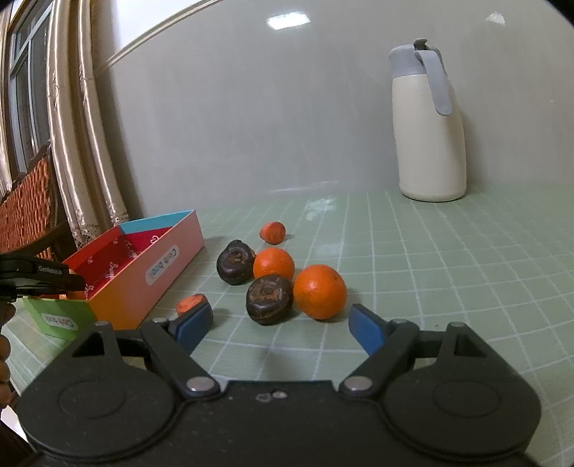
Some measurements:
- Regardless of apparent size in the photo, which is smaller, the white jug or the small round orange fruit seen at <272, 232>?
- The small round orange fruit
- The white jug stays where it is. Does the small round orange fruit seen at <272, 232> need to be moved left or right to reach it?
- Right
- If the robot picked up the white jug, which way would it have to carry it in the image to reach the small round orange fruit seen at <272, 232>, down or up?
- Down
